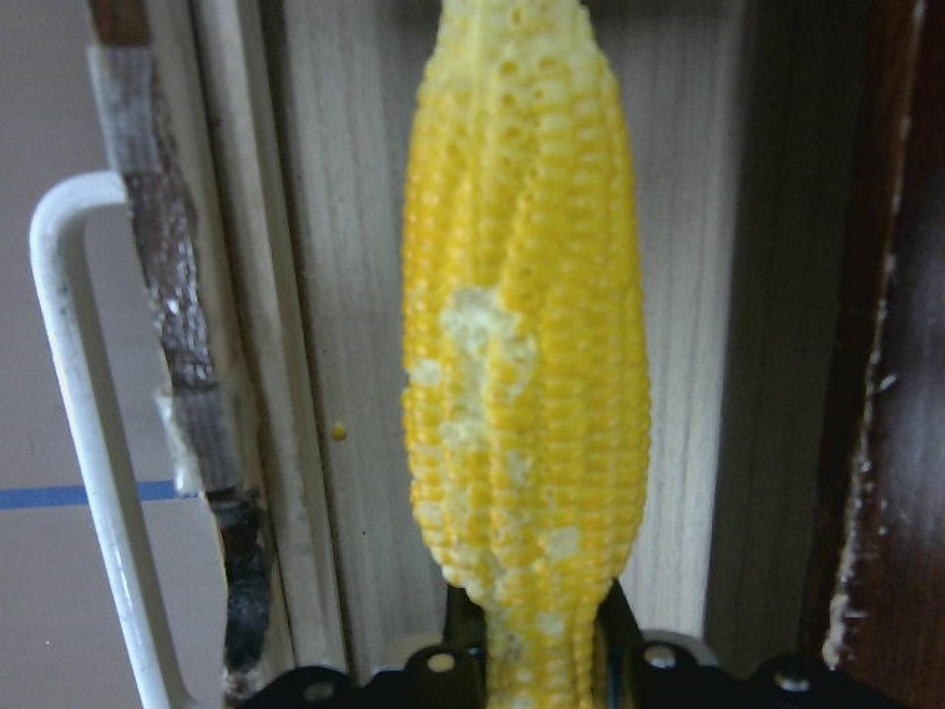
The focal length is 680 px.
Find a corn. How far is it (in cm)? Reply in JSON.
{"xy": [526, 398], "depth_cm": 11.1}
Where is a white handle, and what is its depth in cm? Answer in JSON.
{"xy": [56, 229], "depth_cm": 15.2}
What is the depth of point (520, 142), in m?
0.105
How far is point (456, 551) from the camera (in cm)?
12.0
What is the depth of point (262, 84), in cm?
16.3
